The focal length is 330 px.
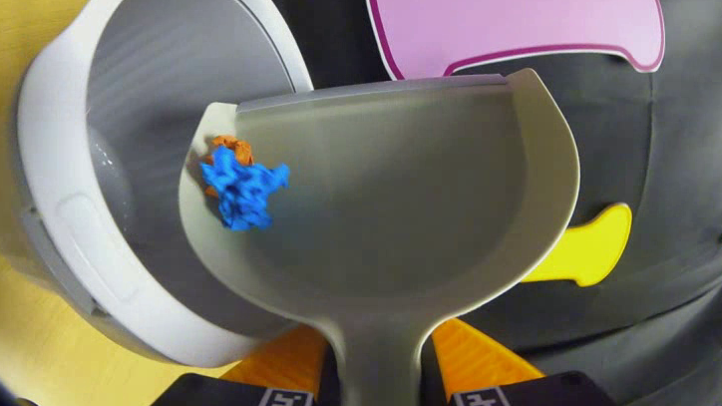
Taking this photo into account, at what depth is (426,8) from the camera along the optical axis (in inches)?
9.17

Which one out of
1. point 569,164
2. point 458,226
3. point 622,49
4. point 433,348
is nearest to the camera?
point 433,348

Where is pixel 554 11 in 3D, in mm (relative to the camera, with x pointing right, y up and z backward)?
(182, 199, -205)

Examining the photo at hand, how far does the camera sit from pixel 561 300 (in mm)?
435

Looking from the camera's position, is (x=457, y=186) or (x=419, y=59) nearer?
(x=457, y=186)

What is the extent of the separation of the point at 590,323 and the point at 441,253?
58.8cm

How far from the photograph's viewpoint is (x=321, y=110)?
19.1cm

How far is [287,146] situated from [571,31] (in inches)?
11.27

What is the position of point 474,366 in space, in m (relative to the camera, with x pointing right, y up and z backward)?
(0.037, -0.065, -0.092)

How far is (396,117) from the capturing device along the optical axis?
0.18 meters

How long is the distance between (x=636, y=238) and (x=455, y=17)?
43.0cm

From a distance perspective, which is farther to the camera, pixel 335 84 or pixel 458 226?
pixel 335 84

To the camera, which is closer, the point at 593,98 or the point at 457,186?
the point at 457,186

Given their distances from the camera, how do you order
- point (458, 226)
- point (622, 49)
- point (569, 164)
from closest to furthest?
point (569, 164) → point (458, 226) → point (622, 49)

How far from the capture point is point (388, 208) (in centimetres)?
17.6

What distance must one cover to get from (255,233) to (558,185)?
16.9cm

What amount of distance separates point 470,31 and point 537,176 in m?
0.18

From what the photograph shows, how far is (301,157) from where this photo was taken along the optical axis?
18.9cm

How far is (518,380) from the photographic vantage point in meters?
0.08

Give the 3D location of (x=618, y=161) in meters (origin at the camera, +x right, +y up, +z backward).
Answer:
(0.299, 0.046, -0.279)

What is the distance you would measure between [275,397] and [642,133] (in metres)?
0.42

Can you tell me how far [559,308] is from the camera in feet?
1.48

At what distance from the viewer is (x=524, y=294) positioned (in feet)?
1.41
